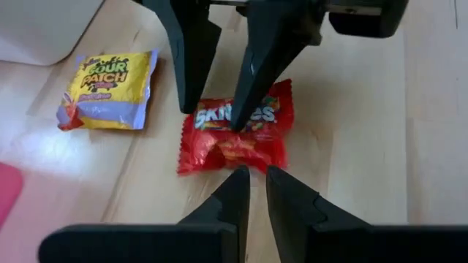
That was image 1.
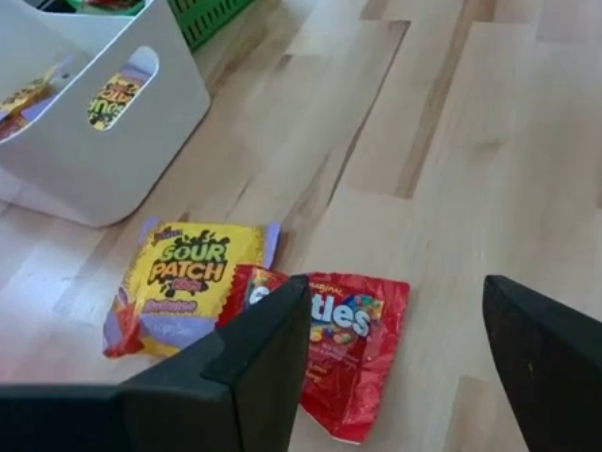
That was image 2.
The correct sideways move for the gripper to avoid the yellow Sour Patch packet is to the right.
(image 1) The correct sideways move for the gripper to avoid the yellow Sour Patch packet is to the right.
